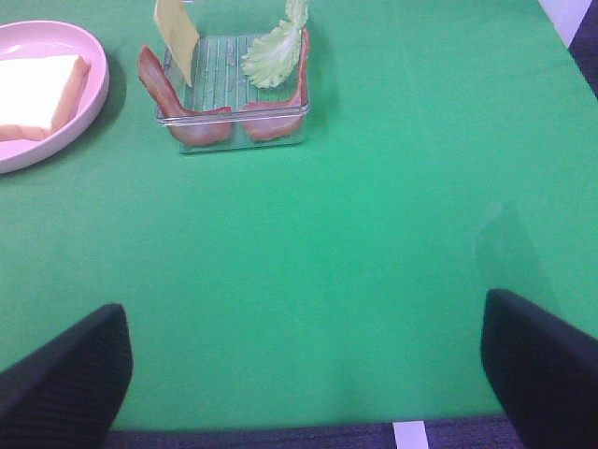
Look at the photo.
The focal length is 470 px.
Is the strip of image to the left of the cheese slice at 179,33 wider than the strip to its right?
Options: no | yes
no
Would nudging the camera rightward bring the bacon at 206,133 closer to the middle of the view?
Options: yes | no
no
